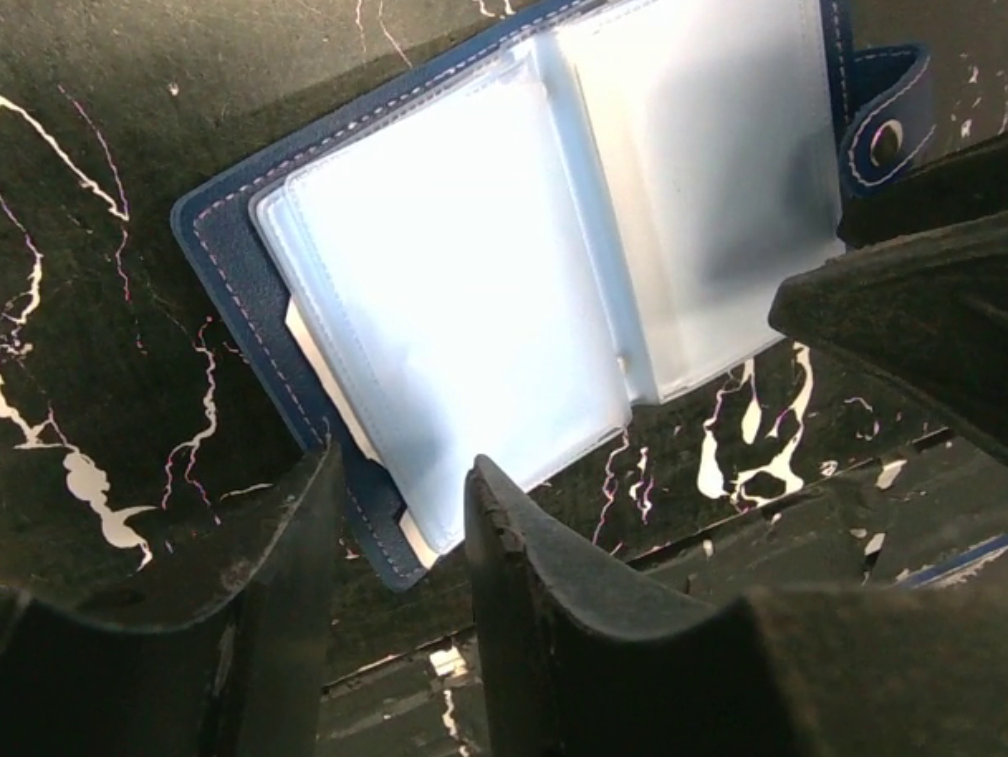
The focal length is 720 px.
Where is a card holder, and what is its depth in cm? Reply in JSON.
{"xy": [497, 255], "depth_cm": 15.3}
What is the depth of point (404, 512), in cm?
16.4
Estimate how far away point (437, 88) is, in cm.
14.0
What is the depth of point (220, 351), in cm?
15.9
